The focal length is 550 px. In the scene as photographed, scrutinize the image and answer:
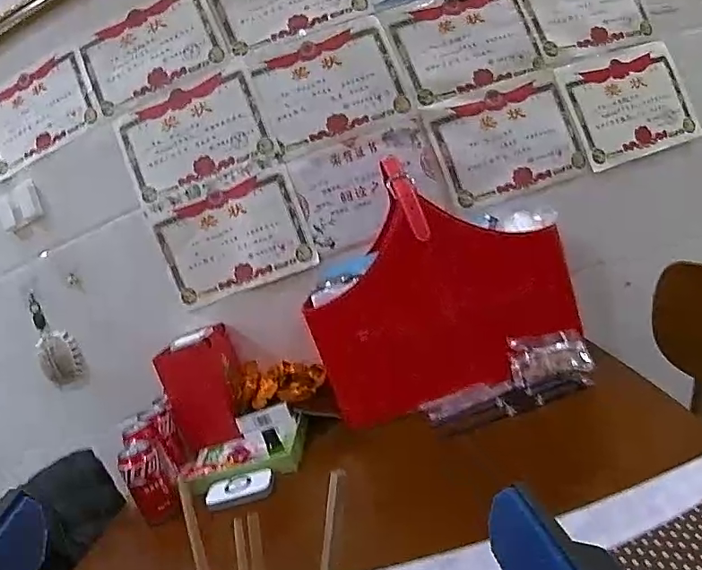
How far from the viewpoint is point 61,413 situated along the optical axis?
108.1cm

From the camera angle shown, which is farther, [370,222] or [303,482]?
[370,222]

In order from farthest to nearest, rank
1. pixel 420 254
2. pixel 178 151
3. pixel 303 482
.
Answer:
1. pixel 178 151
2. pixel 420 254
3. pixel 303 482

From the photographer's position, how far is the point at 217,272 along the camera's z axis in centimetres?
102.3

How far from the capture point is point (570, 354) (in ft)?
2.510

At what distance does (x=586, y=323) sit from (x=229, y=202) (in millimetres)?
720

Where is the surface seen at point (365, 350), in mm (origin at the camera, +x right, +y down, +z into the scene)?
(22, 99, 836)

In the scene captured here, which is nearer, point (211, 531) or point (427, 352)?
point (211, 531)

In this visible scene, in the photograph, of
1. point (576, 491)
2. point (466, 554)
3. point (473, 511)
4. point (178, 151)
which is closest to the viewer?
point (466, 554)

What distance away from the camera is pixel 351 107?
38.17 inches

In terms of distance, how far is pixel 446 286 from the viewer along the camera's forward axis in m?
0.801

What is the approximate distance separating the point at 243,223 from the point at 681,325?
792mm

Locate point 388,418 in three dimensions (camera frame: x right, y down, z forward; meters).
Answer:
(0.061, 0.208, 0.849)

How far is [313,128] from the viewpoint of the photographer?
3.205ft

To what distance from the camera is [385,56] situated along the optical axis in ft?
3.123

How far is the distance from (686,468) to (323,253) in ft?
2.360

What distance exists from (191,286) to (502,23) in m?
0.780

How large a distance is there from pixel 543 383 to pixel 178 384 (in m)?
0.593

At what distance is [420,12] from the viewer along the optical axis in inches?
36.87

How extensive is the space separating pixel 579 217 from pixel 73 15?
42.44 inches

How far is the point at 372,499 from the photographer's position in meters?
0.626

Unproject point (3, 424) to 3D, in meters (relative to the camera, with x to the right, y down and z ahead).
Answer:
(-0.818, 0.322, 1.094)

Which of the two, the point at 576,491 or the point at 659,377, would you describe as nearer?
the point at 576,491
